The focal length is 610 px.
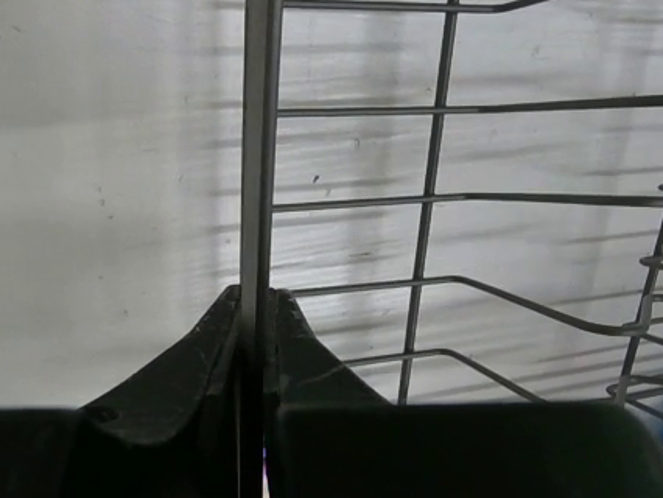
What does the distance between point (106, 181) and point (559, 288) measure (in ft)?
0.655

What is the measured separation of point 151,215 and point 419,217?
0.101m

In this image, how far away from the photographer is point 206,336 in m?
0.106

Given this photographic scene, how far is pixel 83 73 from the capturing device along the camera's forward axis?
0.172 m

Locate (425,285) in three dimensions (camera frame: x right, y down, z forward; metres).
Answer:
(0.038, 0.015, 0.252)

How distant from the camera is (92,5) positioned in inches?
6.52

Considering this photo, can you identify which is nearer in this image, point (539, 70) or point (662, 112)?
point (539, 70)

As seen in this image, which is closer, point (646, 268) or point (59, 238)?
point (59, 238)

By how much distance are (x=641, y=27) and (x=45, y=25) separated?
21.3 cm

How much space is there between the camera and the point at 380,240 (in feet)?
0.770

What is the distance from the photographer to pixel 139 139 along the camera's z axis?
0.186 meters

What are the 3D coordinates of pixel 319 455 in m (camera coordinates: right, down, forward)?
(-0.001, 0.011, 0.032)

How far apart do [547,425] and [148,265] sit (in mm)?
186

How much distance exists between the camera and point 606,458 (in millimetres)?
33

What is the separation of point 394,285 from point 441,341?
0.042 meters

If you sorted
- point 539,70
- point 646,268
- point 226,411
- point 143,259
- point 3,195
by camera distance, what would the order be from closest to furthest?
1. point 226,411
2. point 3,195
3. point 143,259
4. point 539,70
5. point 646,268

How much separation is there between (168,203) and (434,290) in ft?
0.380

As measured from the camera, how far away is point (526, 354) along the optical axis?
0.291 meters

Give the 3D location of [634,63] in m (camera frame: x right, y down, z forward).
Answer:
(0.117, -0.072, 0.244)

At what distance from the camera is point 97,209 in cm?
19.0

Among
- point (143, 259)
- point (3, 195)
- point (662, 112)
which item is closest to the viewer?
point (3, 195)

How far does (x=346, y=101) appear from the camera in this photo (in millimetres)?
206
